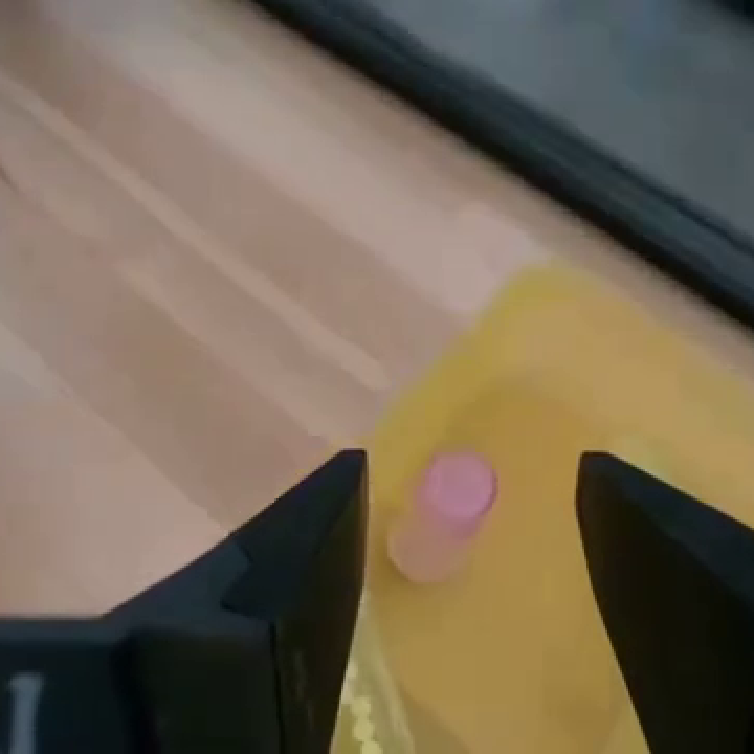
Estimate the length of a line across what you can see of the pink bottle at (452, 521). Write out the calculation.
Real size ≈ 2.1 cm
Edges: (414, 502), (476, 533)
Size in the image = √((476 - 414)² + (533 - 502)²) = 69 px
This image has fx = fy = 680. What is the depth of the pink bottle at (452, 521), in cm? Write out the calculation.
Depth = focal length × real size / size in the image = 680 × 2.1 / 69 = 20.7 cm
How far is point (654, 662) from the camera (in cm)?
8.1
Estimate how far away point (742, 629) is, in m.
0.064
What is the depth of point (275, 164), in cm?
34.3
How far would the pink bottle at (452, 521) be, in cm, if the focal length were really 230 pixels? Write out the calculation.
Depth = focal length × real size / size in the image = 230 × 2.1 / 69 = 7.0 cm
